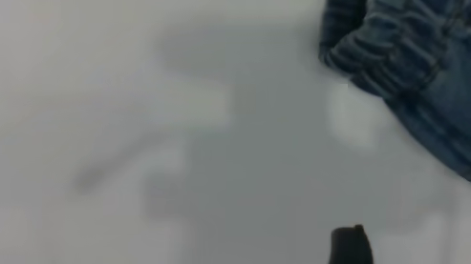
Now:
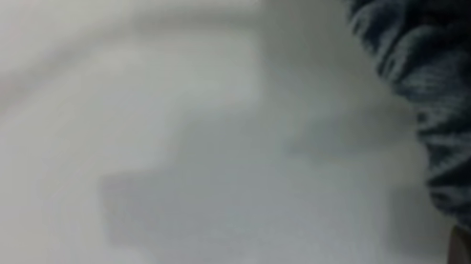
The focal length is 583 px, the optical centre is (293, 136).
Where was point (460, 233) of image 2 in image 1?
on the gripper
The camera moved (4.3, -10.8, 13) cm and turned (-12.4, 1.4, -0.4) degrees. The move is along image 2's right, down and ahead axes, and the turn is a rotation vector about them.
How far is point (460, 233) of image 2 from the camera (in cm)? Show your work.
In image 1: it moves with the camera, so can't triangulate
Depth: about 12.1 cm
